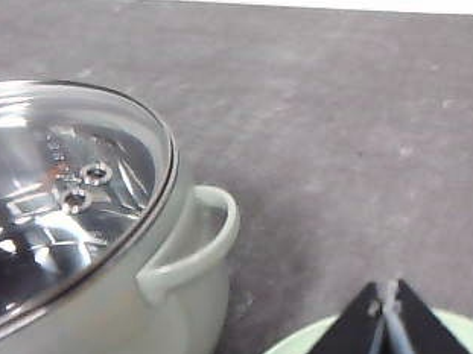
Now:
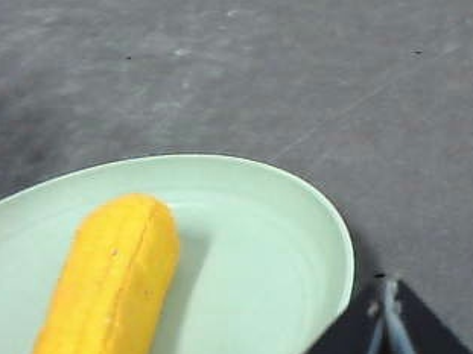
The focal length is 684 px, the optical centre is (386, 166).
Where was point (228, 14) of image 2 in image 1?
[444, 106]
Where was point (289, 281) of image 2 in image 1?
out of view
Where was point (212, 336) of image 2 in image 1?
out of view
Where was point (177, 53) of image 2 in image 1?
[402, 153]
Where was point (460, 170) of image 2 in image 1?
out of view
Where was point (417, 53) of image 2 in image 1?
out of view
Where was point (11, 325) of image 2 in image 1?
out of view
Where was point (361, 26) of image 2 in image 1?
out of view
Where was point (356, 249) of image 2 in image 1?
out of view
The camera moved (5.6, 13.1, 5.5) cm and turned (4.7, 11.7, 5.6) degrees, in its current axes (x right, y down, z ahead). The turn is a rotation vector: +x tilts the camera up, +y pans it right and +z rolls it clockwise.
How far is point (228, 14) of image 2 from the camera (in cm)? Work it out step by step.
Match in image 1: (444, 106)
Lens distortion: small
Corrected for the turn = (444, 106) rotated by (-4.7, -11.7, -5.6) degrees = (301, 164)
Disparity in y = 164 - 14 = 150 px
Pixels from centre = 164 - 166 = -2 px
Depth = (focal length · move down - pixels from centre · move ahead) / disparity = (684 · 13.1 - (-2) · 5.5) / 150 = (8960.4 - (-11)) / 150 = 8971.4 / 150 = 59.8 cm
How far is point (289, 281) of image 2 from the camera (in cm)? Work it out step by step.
Match in image 1: out of view, so can't triangulate
Depth by eye ≈ 30.7 cm
